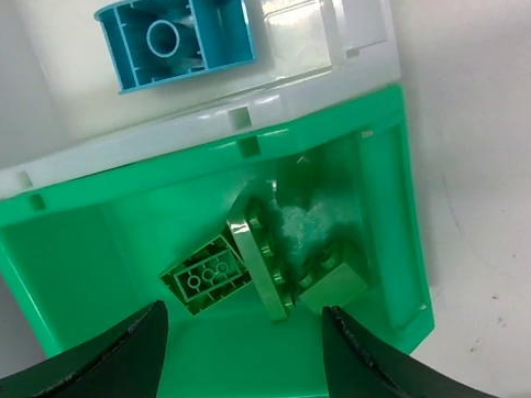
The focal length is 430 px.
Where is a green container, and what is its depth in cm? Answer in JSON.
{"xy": [81, 247], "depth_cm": 22.0}
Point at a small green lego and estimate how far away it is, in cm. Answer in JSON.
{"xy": [333, 280], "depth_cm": 21.2}
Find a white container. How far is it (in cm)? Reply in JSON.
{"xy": [18, 110], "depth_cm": 19.9}
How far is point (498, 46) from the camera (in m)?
0.185
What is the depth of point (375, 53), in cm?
15.9
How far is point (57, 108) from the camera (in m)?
0.226
